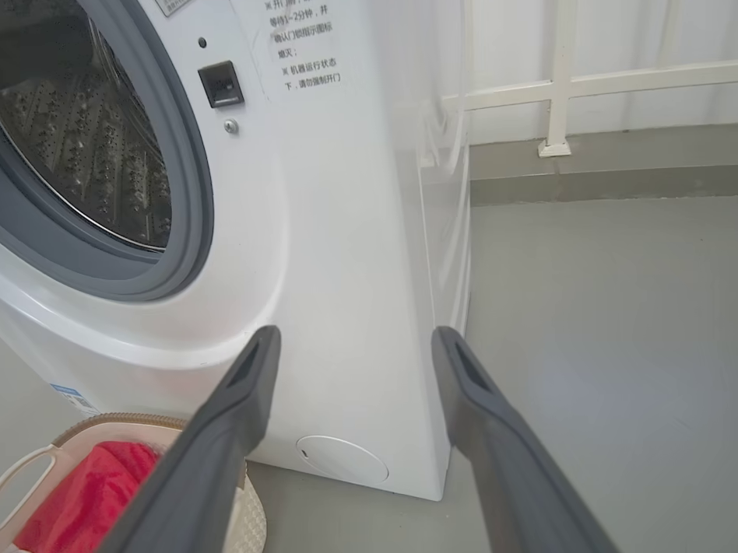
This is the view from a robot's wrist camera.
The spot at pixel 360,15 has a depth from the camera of 15.4 centimeters.
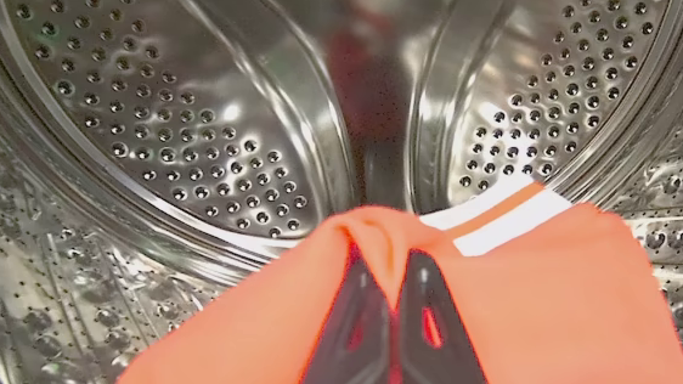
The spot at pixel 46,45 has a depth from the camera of 39.5 centimeters.
